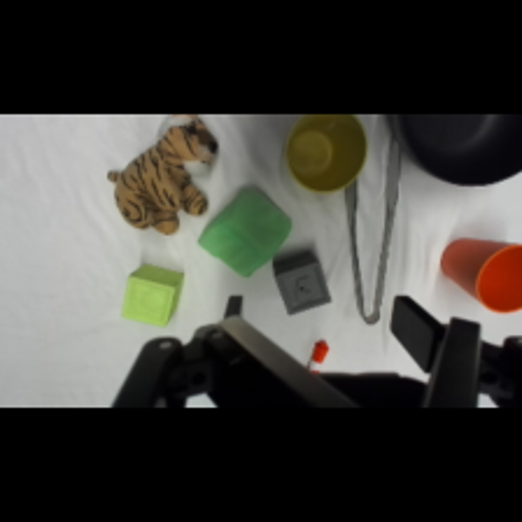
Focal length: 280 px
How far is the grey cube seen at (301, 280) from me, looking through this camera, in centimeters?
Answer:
about 33.7 centimeters
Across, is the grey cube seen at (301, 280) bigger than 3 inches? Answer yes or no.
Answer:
no
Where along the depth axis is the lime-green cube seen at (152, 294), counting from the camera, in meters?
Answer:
about 0.337 meters
